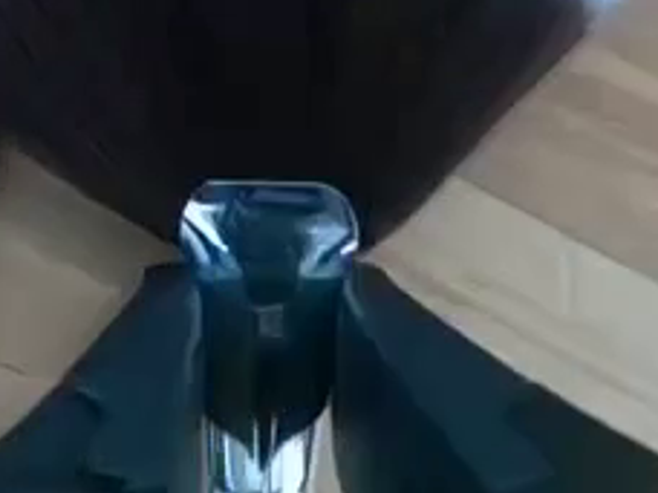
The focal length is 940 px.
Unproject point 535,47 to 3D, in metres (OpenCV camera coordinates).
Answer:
(0.019, -0.019, 0.092)

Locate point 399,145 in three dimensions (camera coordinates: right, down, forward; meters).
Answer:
(0.007, -0.010, 0.093)

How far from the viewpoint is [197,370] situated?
83mm

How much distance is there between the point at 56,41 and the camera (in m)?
0.09

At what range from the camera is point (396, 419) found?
0.263ft

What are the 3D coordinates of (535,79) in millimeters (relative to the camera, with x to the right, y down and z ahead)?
(20, -17, 95)

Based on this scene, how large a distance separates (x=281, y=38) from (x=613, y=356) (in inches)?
2.00

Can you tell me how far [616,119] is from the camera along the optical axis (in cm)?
10.0

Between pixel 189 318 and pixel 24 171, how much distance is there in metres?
0.02

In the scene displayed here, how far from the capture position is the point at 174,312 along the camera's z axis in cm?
8.9

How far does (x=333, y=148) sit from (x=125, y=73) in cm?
2.2

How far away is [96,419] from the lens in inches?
2.70

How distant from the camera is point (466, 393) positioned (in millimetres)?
79

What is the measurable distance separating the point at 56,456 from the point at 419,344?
0.04 m

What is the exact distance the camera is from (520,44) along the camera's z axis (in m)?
0.09

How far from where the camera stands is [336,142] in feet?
0.30

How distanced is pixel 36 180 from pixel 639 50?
62 mm
